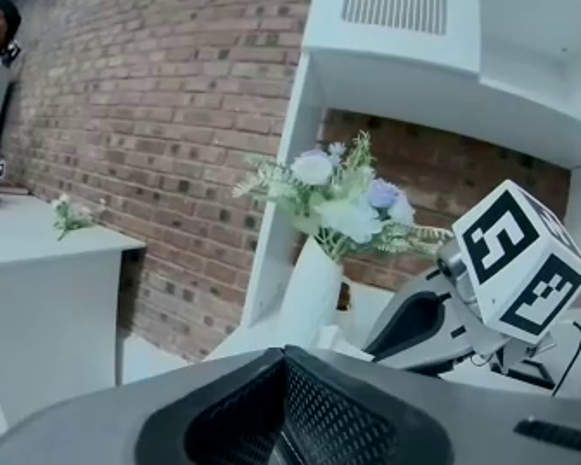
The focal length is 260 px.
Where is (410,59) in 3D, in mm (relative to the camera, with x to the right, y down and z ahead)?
(194, -270, 346)

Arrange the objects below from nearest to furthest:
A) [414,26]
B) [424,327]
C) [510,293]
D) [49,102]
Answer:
[510,293]
[424,327]
[414,26]
[49,102]

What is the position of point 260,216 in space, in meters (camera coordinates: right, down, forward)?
(-0.087, -0.045, 0.743)

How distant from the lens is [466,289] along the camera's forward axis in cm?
18.1

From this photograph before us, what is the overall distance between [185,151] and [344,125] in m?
0.502

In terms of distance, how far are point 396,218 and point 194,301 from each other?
28.41 inches

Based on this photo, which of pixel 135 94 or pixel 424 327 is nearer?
pixel 424 327

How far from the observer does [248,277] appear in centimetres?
76.4

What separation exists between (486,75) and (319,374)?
0.507m

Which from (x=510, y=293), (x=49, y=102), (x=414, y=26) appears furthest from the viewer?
(x=49, y=102)

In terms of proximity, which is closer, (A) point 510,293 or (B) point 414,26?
(A) point 510,293

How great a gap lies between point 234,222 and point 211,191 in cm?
12.2

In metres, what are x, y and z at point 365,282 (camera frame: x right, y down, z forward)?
(0.202, 0.135, 0.688)

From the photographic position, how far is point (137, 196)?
0.833 m

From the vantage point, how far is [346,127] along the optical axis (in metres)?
0.669

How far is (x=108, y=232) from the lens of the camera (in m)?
0.824

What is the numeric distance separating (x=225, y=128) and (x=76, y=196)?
758mm

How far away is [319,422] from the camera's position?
8.2cm

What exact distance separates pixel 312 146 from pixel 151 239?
62.8cm

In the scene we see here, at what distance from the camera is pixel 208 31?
737 millimetres

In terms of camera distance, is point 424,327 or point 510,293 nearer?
point 510,293

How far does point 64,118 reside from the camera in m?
0.918

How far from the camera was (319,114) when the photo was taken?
57.5cm
